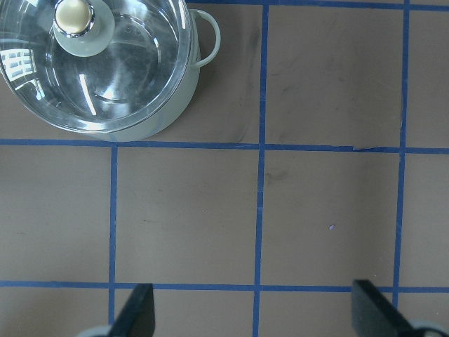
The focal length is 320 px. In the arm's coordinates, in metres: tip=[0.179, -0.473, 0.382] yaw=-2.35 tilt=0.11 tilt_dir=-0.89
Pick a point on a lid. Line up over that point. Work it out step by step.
Lid: pixel (92, 73)
Going straight down, the gripper lands at: (231, 207)
Gap right in the image ≈ -0.199 m
Gap up in the image ≈ 0.204 m
Image right, in the arm's axes = (cos(yaw), sin(yaw)) = (cos(-2.35), sin(-2.35)) = (-0.703, -0.711)
Image up, in the arm's axes = (-sin(yaw), cos(yaw)) = (0.711, -0.703)
Move = gap right × image right + gap up × image up = -0.199 × (-0.703, -0.711) + 0.204 × (0.711, -0.703) = (0.285, -0.002) m
Target = tip + move = (0.179, -0.473) + (0.285, -0.002) = (0.464, -0.475) m
Length of the move = √(0.285² + (-0.002)²) = 0.285 m
Lined up already (within 0.02 m)? 0.285 ≥ 0.02, so no
